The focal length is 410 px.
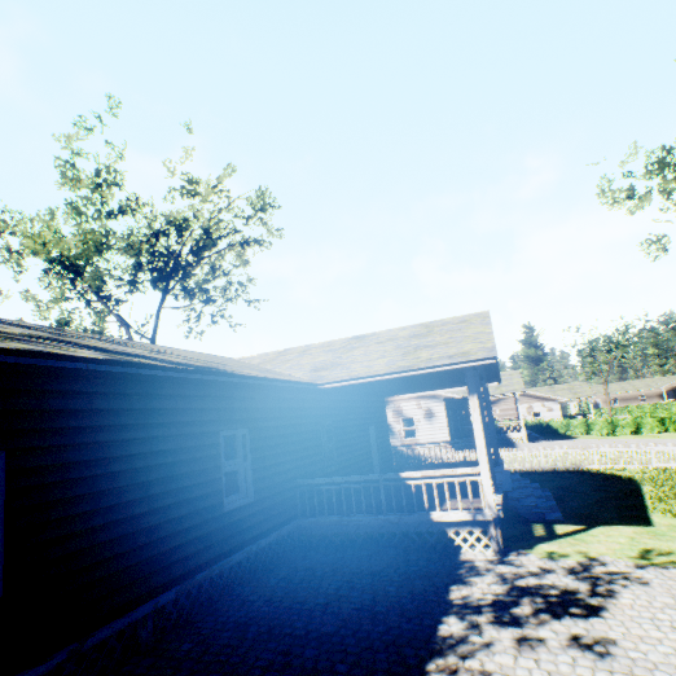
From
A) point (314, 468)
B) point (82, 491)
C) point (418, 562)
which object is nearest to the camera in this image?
point (82, 491)

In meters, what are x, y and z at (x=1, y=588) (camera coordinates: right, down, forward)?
(-3.76, 2.83, 4.62)

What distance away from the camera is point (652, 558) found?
8.26 metres

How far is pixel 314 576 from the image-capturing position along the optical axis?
27.0 feet

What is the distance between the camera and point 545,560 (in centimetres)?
848

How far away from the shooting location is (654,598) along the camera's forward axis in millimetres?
6597

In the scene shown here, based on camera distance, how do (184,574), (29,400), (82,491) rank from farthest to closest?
(184,574)
(82,491)
(29,400)

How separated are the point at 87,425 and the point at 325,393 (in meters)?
8.56

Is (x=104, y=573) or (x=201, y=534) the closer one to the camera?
(x=104, y=573)

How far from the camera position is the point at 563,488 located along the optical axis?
49.3 feet

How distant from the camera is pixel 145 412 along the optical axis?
694cm

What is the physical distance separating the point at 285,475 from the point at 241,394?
2675 millimetres

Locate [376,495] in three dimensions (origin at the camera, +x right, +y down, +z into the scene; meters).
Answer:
(1.26, 5.20, 13.31)

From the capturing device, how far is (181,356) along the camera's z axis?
957 centimetres

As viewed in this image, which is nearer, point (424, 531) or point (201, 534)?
point (201, 534)

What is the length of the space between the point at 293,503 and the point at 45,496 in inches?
255

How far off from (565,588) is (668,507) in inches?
313

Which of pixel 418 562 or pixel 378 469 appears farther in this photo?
pixel 378 469

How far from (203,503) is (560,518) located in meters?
9.39

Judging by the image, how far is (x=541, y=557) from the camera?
863cm

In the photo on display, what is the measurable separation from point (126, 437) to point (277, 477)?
182 inches

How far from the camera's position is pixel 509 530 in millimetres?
10700

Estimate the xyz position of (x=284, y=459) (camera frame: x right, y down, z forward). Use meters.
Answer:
(-1.40, 3.21, 10.73)
